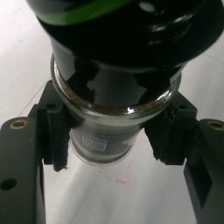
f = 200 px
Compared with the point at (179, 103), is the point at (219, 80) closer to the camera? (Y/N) N
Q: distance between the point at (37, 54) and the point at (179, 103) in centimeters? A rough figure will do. 18
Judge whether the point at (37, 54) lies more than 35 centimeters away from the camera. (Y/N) N
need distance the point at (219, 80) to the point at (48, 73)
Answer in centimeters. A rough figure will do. 20
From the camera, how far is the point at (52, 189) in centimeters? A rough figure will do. 17
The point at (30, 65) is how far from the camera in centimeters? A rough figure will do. 21
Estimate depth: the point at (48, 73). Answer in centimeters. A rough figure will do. 21
